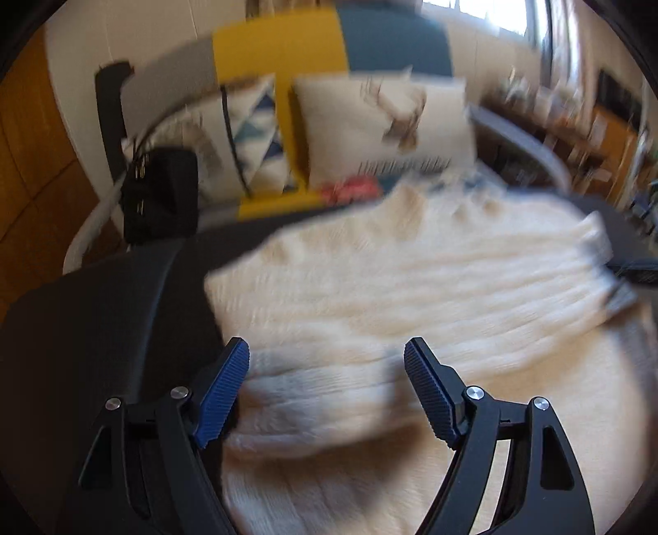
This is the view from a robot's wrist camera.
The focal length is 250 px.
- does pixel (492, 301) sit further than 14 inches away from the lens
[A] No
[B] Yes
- [A] No
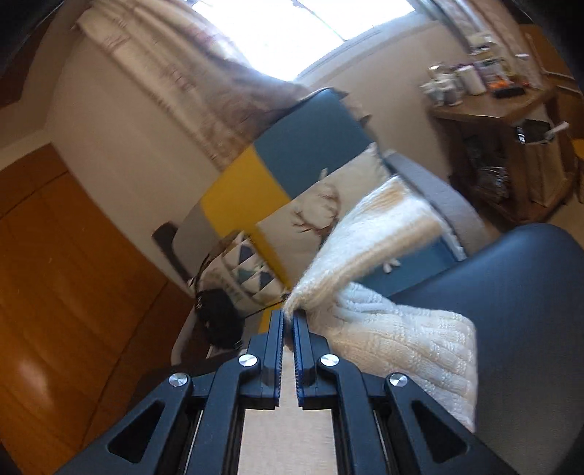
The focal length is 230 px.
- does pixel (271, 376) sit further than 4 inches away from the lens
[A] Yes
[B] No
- [B] No
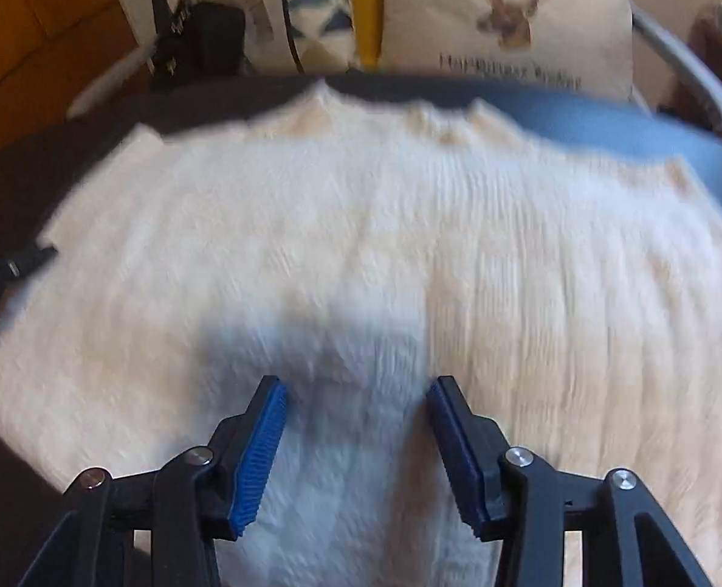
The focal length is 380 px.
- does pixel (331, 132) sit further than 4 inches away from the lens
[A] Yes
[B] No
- [A] Yes
